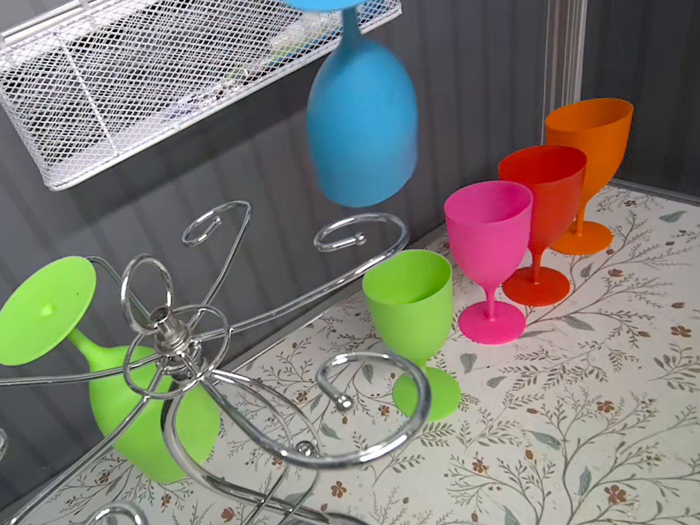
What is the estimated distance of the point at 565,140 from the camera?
62.3 cm

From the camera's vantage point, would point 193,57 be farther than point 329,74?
Yes

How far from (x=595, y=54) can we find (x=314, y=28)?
53.5 centimetres

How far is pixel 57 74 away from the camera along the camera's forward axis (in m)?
0.32

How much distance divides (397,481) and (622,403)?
0.23 metres

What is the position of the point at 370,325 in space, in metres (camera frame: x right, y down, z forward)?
(0.022, 0.086, 0.666)

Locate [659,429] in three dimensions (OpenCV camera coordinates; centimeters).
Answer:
(27.8, 15.0, 49.1)

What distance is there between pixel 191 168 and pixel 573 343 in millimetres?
490

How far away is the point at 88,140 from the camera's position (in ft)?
1.15

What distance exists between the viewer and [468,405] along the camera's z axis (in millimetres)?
540

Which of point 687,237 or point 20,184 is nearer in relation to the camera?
point 20,184

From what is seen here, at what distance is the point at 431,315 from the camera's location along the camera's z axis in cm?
44.9

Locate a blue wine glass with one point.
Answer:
(359,122)

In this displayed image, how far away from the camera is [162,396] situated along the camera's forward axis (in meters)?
0.22

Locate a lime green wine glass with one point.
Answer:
[145, 414]

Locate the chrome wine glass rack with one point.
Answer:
(170,337)

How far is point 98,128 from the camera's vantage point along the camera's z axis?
1.156 ft

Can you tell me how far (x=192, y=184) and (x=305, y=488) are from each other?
36.9 cm

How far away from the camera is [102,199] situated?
491 millimetres
